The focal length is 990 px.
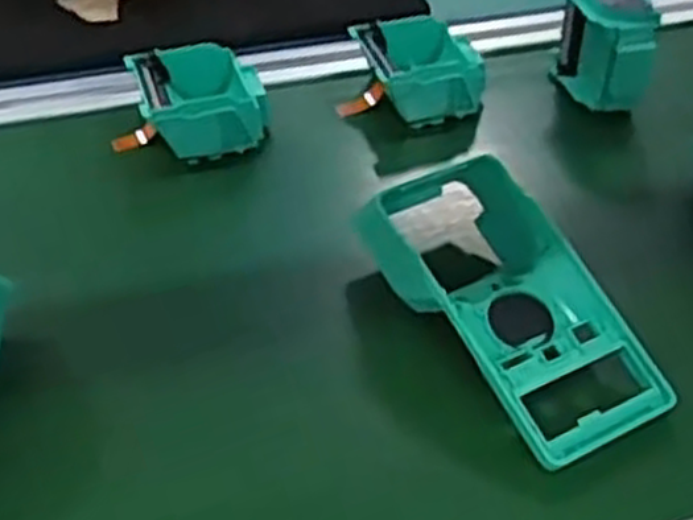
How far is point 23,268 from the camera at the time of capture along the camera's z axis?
569mm

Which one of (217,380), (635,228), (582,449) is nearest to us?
(582,449)

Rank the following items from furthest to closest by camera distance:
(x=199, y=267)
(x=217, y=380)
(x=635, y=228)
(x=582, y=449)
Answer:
(x=635, y=228), (x=199, y=267), (x=217, y=380), (x=582, y=449)

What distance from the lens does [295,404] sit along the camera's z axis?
48.5 cm

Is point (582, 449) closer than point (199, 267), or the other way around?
point (582, 449)

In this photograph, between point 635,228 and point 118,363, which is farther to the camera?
point 635,228

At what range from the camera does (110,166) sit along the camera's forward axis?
0.629m

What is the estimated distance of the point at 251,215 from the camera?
60.6cm

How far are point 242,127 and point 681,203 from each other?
278 mm

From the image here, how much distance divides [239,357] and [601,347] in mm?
184

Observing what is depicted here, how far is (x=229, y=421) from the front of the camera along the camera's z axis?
481 millimetres

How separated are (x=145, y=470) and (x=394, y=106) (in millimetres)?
315

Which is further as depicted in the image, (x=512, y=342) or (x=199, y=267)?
(x=199, y=267)

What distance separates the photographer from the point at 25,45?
27.95 inches

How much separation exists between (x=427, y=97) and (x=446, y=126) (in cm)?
3.0

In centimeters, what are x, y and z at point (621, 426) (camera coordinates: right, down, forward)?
(13.1, 8.0, 46.1)

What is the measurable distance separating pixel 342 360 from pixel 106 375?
11.9 cm

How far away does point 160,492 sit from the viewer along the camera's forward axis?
454mm

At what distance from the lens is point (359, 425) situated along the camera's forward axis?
0.474m

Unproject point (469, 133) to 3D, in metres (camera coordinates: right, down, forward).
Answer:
(0.083, -0.084, 0.676)

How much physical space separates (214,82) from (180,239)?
12.5 centimetres

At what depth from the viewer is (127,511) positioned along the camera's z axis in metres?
0.447

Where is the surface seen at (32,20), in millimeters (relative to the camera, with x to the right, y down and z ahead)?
(-223, -169, 735)
